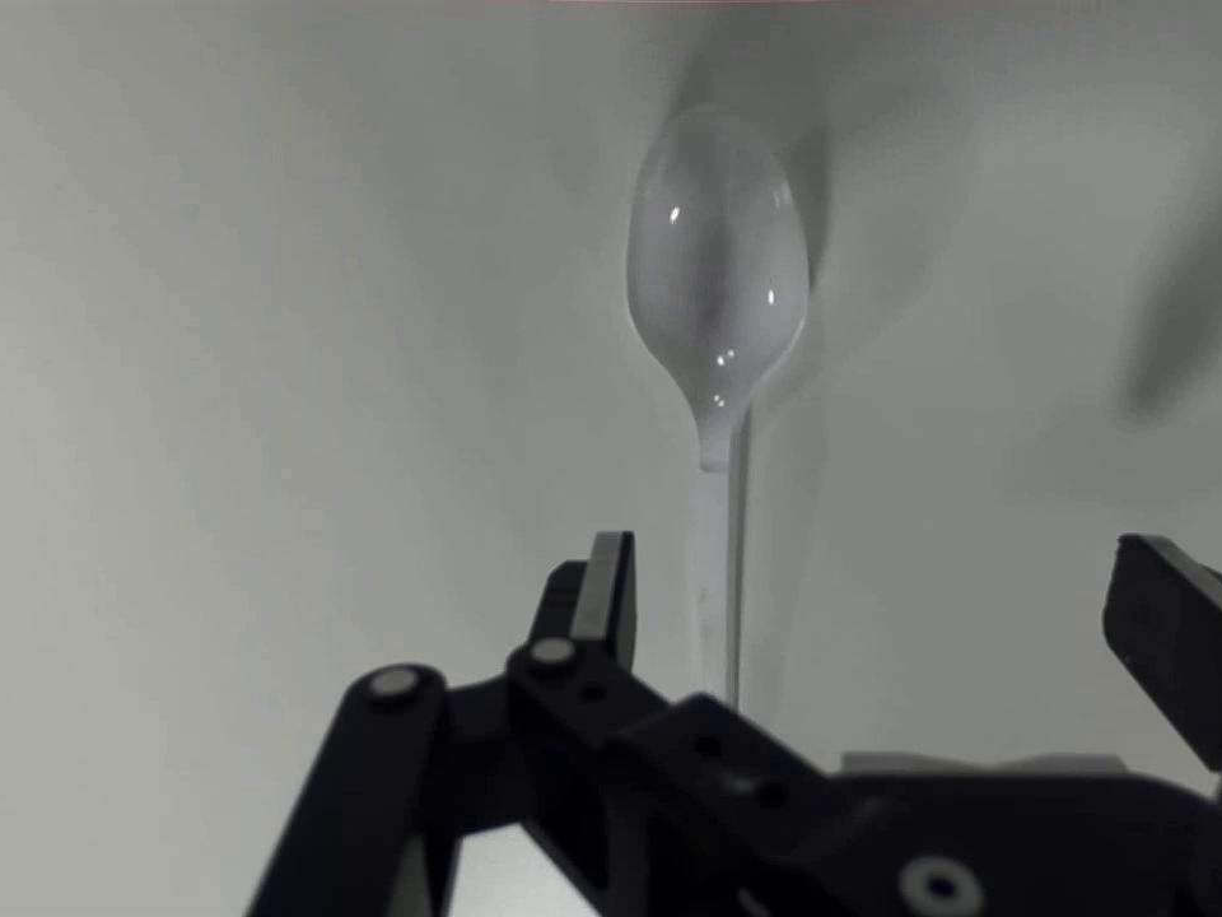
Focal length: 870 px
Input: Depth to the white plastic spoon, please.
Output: About 18.0 cm.
